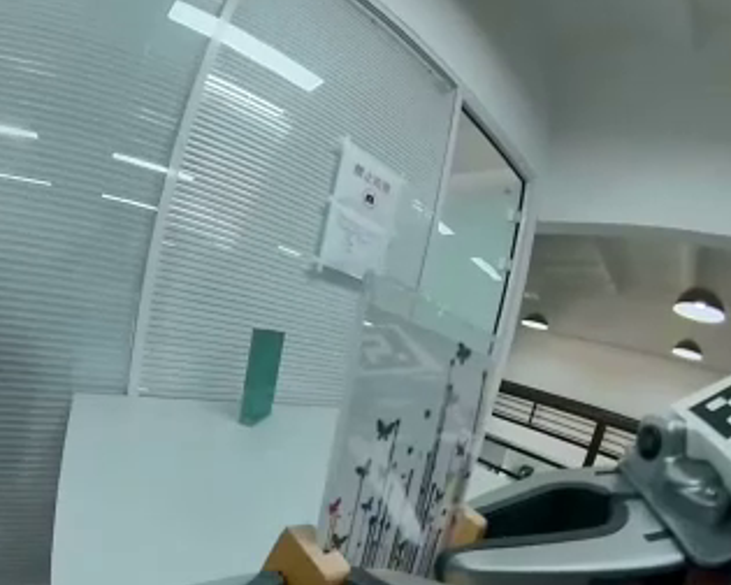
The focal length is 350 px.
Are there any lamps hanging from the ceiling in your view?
Yes, on the right.
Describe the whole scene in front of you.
You're looking at an indoor space with a glass partition backed by horizontal blinds, with a printed notice on it and a green upright block on a white surface in front. A panel decorated with butterflies and plant stems stands to the right, and parts of a gripper show along the bottom and right edges. Farther back on the right are dome-shaped hanging lamps and a dark railing.
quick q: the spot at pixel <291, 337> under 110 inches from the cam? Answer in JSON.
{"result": true}
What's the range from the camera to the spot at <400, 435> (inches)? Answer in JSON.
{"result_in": 4.6}
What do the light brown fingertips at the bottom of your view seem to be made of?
Wood, by the look of them.
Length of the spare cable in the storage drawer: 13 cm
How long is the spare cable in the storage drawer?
The spare cable in the storage drawer is 13 cm long.
